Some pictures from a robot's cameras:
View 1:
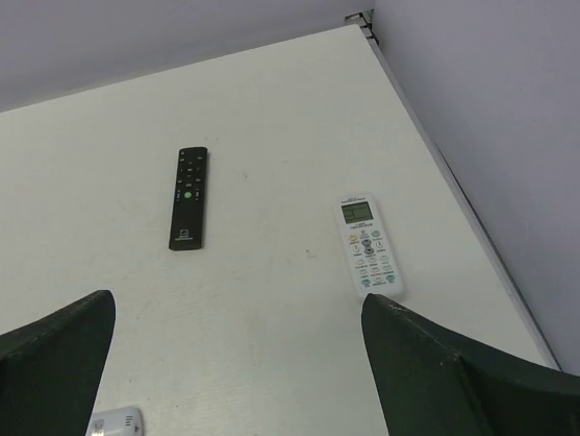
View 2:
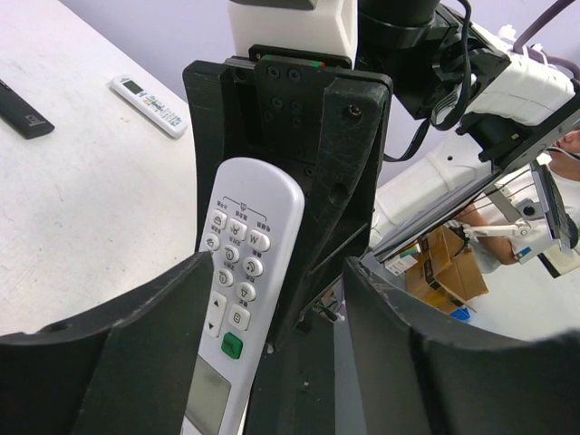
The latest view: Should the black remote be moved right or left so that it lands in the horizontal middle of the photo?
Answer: Right.
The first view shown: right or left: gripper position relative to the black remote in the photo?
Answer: Right.
